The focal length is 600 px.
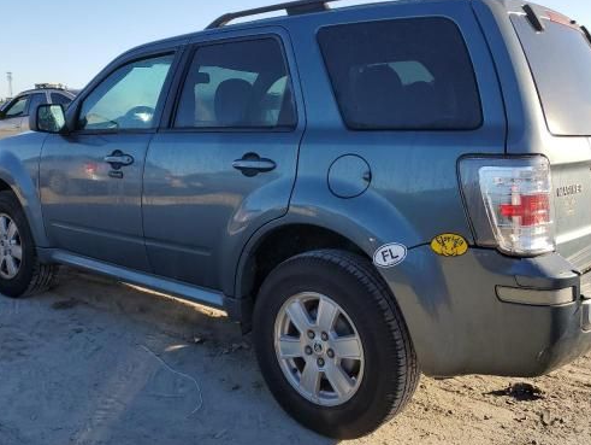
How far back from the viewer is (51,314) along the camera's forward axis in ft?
14.6

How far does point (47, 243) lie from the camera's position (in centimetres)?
441

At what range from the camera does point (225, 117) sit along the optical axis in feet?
10.9

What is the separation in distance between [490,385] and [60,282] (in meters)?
3.59

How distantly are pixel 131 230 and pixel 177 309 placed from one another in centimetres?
106

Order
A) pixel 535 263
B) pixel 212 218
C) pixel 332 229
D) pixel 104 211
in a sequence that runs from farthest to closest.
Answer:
1. pixel 104 211
2. pixel 212 218
3. pixel 332 229
4. pixel 535 263

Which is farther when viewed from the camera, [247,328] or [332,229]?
[247,328]

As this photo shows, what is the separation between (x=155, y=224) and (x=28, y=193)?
1487mm

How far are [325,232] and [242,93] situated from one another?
974 mm

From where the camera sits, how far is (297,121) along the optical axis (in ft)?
9.63

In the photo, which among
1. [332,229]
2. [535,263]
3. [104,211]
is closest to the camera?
[535,263]

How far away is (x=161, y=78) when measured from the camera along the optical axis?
3720 mm

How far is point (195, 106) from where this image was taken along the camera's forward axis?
3493 millimetres

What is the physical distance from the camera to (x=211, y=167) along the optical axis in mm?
3211

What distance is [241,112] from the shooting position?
327cm

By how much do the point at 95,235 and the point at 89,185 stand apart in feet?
1.10

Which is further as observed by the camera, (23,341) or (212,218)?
(23,341)

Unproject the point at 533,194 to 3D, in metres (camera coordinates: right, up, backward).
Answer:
(0.90, 0.11, -2.28)

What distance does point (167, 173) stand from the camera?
343 cm

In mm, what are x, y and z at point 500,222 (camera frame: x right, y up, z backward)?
(775, 1, -2276)

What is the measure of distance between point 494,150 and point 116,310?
10.7 ft

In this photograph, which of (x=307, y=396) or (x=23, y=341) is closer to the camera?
(x=307, y=396)

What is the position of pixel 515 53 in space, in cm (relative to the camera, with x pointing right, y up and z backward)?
(88, 68, -238)
